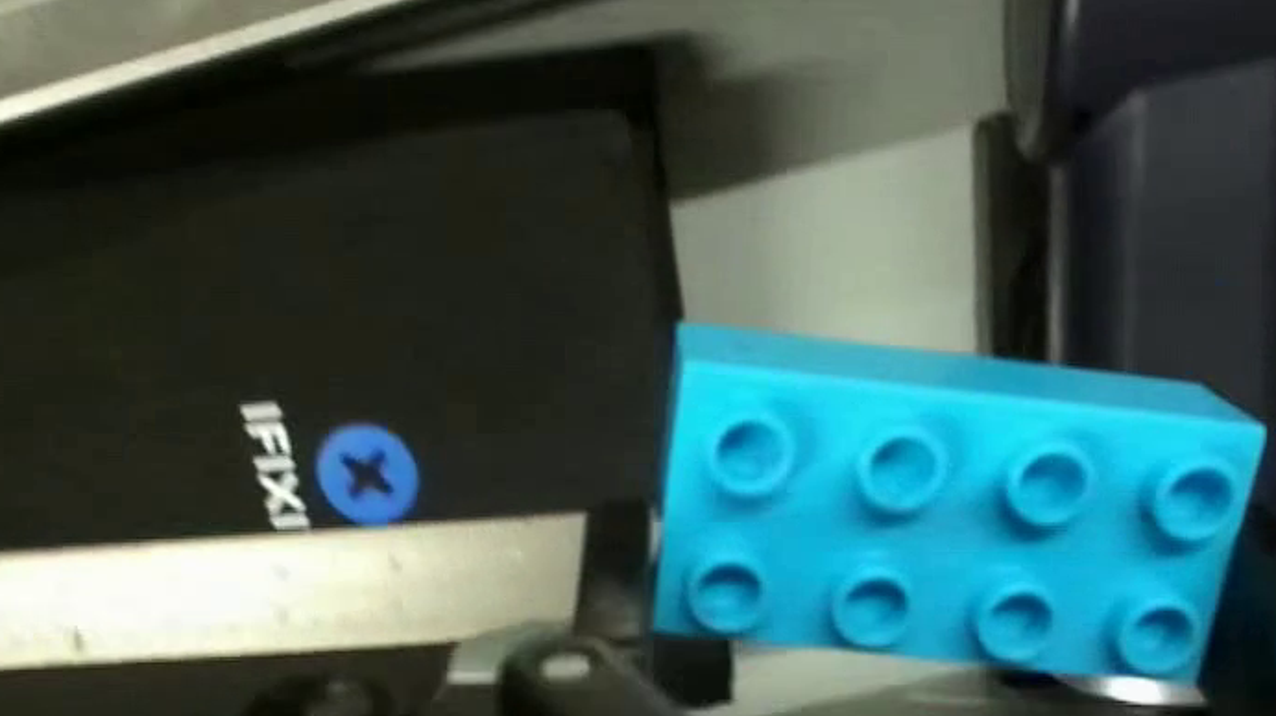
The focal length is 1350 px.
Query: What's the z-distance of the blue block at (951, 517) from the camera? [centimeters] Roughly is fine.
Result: ~15 cm
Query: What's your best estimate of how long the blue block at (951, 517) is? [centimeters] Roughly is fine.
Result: ~7 cm
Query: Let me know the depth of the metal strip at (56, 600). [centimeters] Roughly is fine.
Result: ~32 cm
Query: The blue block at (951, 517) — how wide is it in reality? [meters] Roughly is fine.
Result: ~0.03 m
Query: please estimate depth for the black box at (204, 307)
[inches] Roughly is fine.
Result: ~12 in
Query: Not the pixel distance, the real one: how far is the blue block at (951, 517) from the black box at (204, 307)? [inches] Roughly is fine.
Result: ~8 in
